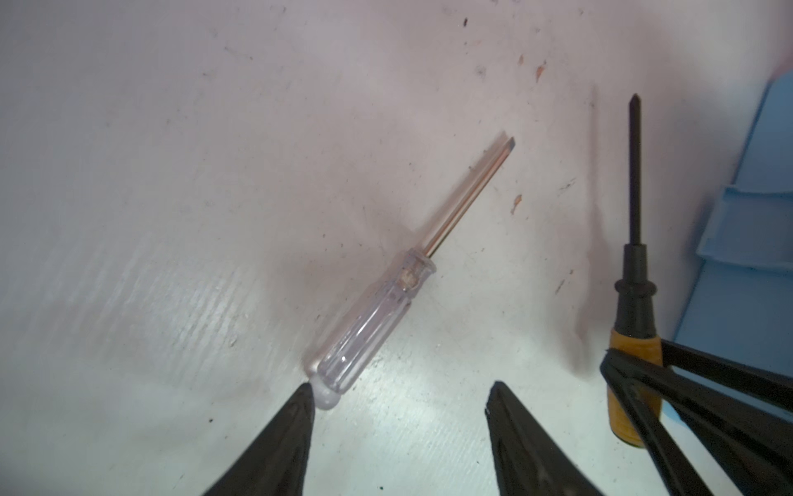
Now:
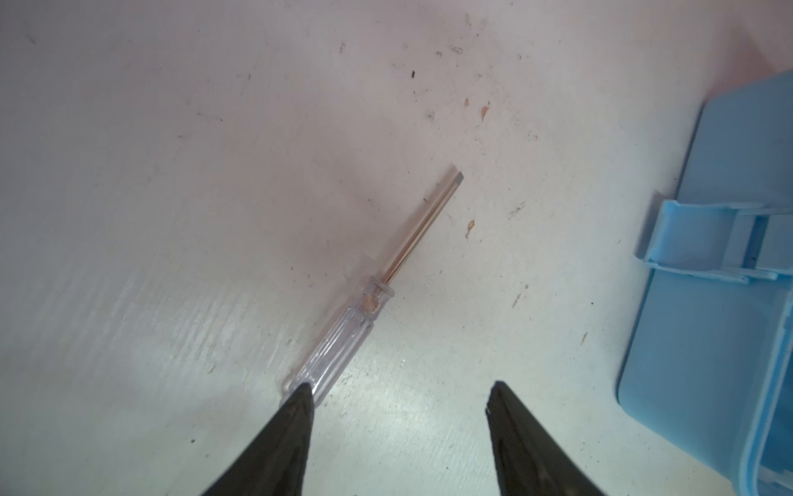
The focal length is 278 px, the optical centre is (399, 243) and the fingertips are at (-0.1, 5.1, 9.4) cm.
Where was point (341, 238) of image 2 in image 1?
[379, 204]
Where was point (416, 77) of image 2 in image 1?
[469, 26]
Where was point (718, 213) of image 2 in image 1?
[787, 200]
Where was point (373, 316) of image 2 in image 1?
[412, 293]
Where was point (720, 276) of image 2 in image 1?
[789, 270]
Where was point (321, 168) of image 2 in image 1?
[360, 123]
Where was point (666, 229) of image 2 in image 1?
[723, 217]
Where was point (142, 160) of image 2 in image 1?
[160, 99]
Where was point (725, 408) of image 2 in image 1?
out of view
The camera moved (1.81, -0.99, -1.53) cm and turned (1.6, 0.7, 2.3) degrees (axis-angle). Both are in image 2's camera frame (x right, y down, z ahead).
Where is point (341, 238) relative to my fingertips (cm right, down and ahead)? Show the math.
Same point in image 1: (379, 204)
Lens distortion: small
With the camera's turn undone = (379, 204) rotated by (-1.6, -0.7, -2.3) degrees = (374, 213)
Parallax in x = 374 - 341 = 33 px
Pixels from centre = 374 - 399 = -25 px
Depth = (focal length * move right - pixels from centre * move ahead) / parallax = (278 * 1.81 - (-25) * (-1.53)) / 33 = (503.18 - 38.25) / 33 = 464.93 / 33 = 14.1 cm
Right of the camera = (x - centre x) * depth / focal length = (341 - 399) * 14.1 / 278 = -2.9 cm
Down from the camera = (y - centre y) * depth / focal length = (238 - 243) * 14.1 / 278 = -0.3 cm
Offset = (right, down, depth) - fingertips = (-2.9, -0.3, 14.1) - (-0.1, 5.1, 9.4) = (-2.8, -5.4, 4.7) cm
Between the fingers? no
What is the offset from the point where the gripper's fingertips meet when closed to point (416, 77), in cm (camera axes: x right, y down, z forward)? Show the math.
Same point in image 1: (469, 26)
Lens distortion: small
With the camera's turn undone = (469, 26) rotated by (-1.6, -0.7, -2.3) degrees = (456, 36)
Parallax in y = 36 - 77 = -41 px
Pixels from centre = 36 - 243 = -207 px
Depth = (focal length * move down - pixels from centre * move ahead) / parallax = (278 * (-0.99) - (-207) * (-1.53)) / (-41) = (-275.22 - 316.71) / (-41) = -591.93 / (-41) = 14.4 cm
Right of the camera: about 0.9 cm
Down from the camera: about -8.1 cm
Offset = (right, down, depth) - fingertips = (0.9, -8.1, 14.4) - (-0.1, 5.1, 9.4) = (1.0, -13.2, 5.0) cm
Between the fingers? no
